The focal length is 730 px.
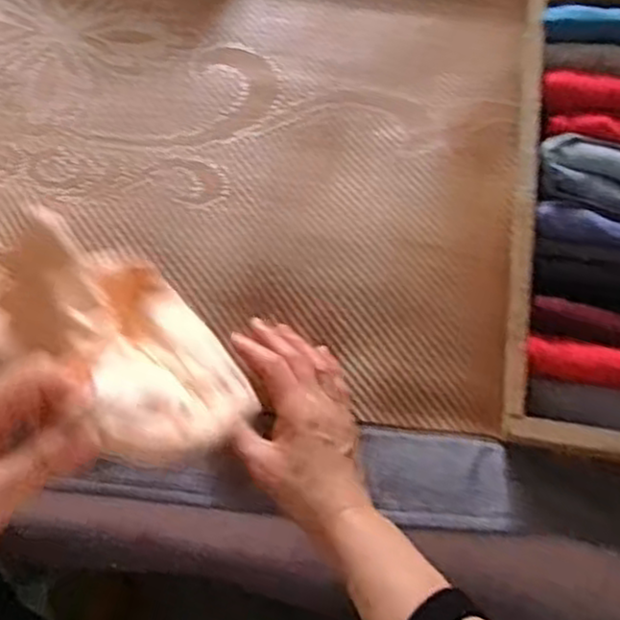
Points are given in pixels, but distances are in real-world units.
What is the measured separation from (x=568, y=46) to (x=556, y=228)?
0.518 ft

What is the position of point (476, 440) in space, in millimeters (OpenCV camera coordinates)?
(123, 94, 605)

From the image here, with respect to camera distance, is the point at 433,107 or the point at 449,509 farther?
the point at 433,107

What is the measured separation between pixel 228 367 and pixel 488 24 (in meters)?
0.463

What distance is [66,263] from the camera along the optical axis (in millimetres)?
464

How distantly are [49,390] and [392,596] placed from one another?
0.239 meters

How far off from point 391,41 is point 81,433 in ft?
1.670

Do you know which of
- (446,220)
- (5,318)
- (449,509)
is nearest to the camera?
(5,318)

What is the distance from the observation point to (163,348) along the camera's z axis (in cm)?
50.9

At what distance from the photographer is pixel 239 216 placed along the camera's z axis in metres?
0.611

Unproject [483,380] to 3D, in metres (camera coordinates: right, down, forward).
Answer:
(0.128, 0.049, 0.597)

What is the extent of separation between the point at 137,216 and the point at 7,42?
0.233 m

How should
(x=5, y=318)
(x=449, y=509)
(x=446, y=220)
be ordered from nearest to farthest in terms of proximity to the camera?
1. (x=5, y=318)
2. (x=449, y=509)
3. (x=446, y=220)

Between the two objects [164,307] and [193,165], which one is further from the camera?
[193,165]

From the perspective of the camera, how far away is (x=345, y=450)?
0.538 meters

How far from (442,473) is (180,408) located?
22.5 centimetres

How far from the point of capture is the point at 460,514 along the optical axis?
0.572m

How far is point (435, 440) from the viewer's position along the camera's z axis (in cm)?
60.2

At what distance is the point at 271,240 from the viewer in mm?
612

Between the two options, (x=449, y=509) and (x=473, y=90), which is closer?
(x=449, y=509)

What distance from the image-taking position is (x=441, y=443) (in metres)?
0.602

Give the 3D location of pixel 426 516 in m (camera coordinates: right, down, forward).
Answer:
(0.079, 0.142, 0.567)

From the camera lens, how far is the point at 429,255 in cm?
62.9
